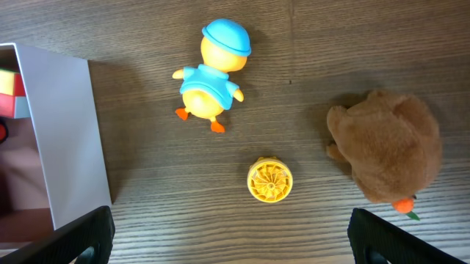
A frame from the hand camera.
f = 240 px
**Question:** I need the image direction: is the round yellow ribbed toy at column 269, row 175 up or down from the blue hat in this shot?
a: up
b: down
**Answer:** b

**Question:** Would moving the brown plush toy at column 384, row 130 left or right bring it to the horizontal centre of the image?
a: right
b: left
**Answer:** b

**Question:** To get the blue hat over to the brown plush toy at column 384, row 130, would it have to go right or left in the image?
a: left
b: right
**Answer:** b

